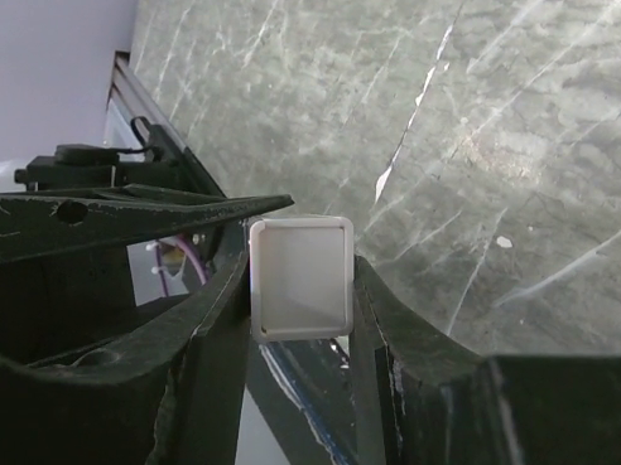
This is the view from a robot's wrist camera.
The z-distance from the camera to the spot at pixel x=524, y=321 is 23.3cm.
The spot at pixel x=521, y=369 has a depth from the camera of 3.3cm.
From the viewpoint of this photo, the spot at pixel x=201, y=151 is 50.4cm away.
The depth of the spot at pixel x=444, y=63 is 25.8cm.
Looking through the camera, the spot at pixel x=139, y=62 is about 64.0cm away.
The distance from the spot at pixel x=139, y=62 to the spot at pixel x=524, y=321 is 58.4cm.
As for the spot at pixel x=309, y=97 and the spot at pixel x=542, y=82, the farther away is the spot at pixel x=309, y=97.
